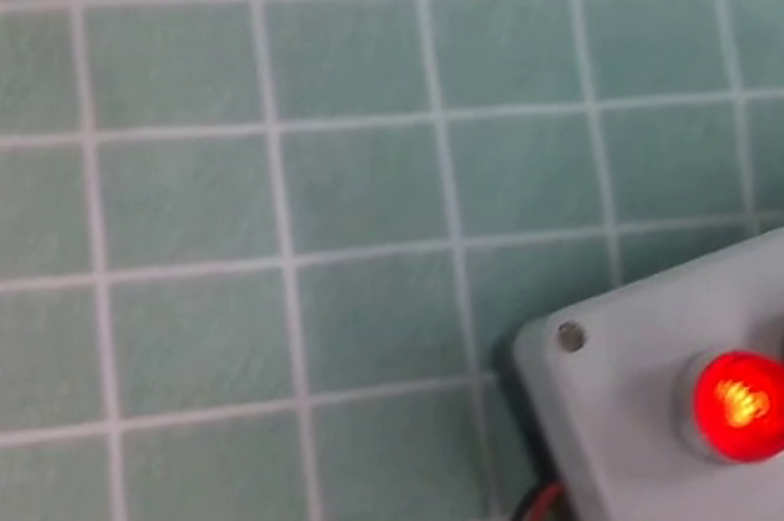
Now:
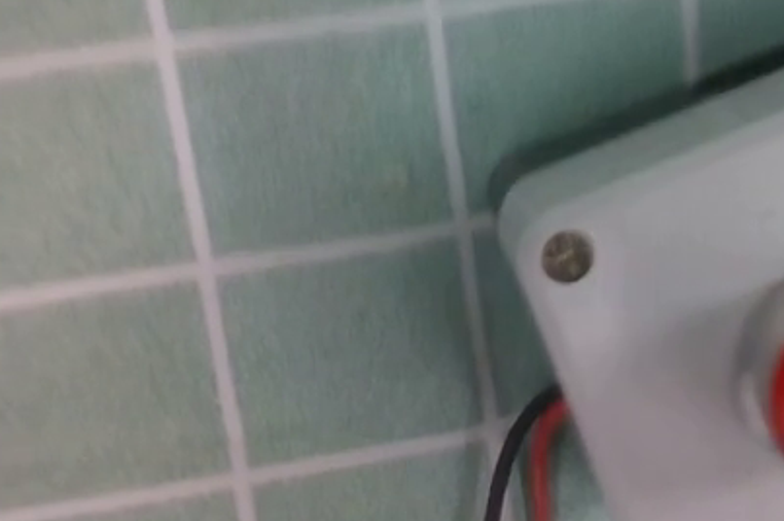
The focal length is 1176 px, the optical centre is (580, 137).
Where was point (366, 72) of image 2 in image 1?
[410, 280]
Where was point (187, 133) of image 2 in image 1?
[292, 317]
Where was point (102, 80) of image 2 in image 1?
[241, 281]
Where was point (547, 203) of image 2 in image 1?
[549, 318]
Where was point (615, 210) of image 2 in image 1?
[589, 319]
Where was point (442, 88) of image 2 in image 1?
[458, 292]
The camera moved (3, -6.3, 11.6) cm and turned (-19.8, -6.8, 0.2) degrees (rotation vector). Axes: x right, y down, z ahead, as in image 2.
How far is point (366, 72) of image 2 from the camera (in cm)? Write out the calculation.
In image 1: (410, 280)
Lens distortion: small
With the camera's turn undone = (410, 280) rotated by (19.8, 6.8, -0.2) degrees = (550, -131)
Shift in y = -131 - 72 = -203 px
Pixels from centre = -131 - 137 = -268 px
Depth = (focal length · move down - pixels from centre · move ahead) / shift = (1176 · (-6.3) - (-268) · 11.6) / (-203) = (-7408.8 - (-3108.8)) / (-203) = -4300 / (-203) = 21.2 cm
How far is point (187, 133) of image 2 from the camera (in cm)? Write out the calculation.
In image 1: (292, 317)
Lens distortion: small
With the camera's turn undone = (292, 317) rotated by (19.8, 6.8, -0.2) degrees = (436, -93)
Shift in x = 436 - 187 = 249 px
Pixels from centre = 436 - 580 = -144 px
Depth = (focal length · move right - pixels from centre · move ahead) / shift = (1176 · 3 - (-144) · 11.6) / 249 = (3528 - (-1670.4)) / 249 = 5198.4 / 249 = 20.9 cm
